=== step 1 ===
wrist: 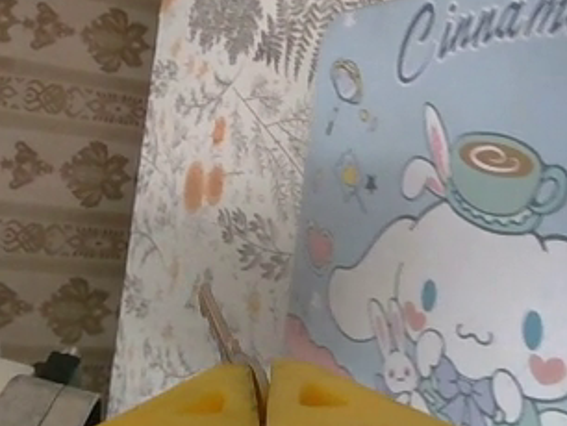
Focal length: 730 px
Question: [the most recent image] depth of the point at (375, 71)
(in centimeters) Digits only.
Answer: 21.8

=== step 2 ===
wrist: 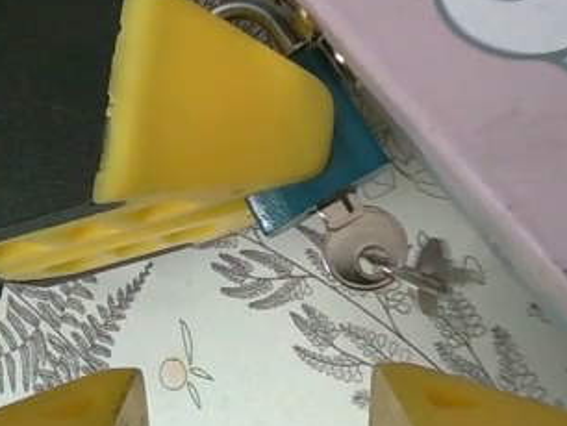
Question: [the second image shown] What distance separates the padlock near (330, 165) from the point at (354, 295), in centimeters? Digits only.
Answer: 6.4

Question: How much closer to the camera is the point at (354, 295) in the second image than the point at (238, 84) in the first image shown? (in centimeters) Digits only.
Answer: 31.7

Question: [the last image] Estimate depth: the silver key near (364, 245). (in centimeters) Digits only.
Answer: 17.6

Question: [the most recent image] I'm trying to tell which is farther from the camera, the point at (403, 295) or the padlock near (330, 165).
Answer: point at (403, 295)

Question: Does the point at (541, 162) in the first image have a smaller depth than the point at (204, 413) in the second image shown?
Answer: yep

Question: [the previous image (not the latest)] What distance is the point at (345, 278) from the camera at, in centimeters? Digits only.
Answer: 22.5

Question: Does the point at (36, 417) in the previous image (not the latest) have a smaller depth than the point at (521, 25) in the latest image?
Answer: nope

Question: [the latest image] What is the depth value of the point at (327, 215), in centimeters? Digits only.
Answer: 18.1

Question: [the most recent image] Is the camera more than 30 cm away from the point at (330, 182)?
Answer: nope

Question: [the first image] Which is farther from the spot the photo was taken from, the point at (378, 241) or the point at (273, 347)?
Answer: point at (273, 347)

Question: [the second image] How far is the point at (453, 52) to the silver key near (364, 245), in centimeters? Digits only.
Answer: 9.5

